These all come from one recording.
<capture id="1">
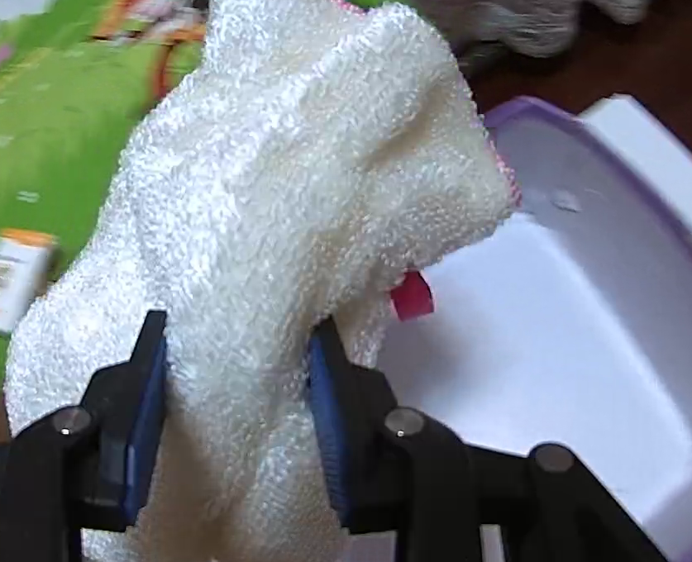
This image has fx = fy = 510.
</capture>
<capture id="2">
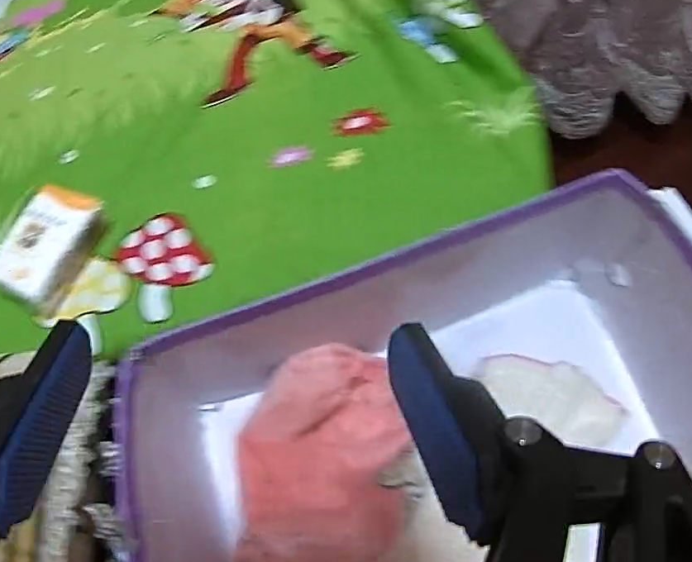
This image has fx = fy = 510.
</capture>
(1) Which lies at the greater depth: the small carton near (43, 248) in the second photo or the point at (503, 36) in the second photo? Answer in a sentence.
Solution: I think the point at (503, 36) in the second photo.
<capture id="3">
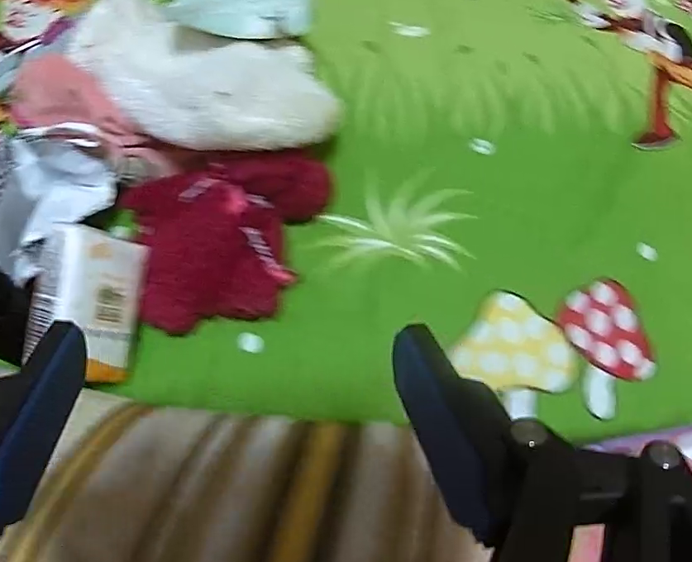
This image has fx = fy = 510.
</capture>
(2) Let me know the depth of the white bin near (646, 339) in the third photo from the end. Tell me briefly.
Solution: 11.0 inches from the camera.
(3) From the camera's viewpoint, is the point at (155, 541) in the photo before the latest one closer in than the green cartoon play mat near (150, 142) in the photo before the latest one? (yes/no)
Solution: yes
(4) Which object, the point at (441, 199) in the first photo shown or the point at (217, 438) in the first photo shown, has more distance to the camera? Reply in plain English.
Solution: Looks like the point at (441, 199) in the first photo shown.
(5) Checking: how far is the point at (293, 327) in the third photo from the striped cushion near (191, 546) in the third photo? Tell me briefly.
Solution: 5.1 inches or so.
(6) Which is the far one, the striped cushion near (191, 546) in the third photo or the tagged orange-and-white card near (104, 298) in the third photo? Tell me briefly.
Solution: The tagged orange-and-white card.
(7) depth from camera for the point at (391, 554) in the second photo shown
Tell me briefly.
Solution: Estimated at 9.3 inches.
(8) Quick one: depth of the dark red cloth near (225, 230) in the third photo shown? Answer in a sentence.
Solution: It's about 9.7 inches away.
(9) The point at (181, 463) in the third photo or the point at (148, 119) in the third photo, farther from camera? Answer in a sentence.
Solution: The point at (148, 119) in the third photo sits farther back.
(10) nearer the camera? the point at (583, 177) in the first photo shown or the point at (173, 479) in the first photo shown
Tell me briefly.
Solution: the point at (173, 479) in the first photo shown
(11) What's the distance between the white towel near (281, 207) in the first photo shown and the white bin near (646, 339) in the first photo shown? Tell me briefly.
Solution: About 10.9 inches apart.
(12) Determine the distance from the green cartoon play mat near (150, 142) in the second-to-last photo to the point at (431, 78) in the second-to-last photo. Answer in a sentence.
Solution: They're about 8.0 inches apart.
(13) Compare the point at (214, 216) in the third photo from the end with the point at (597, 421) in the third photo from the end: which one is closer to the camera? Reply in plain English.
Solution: Looks like the point at (214, 216) in the third photo from the end.
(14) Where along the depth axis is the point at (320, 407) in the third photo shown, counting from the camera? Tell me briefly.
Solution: Depth: 9.4 inches.
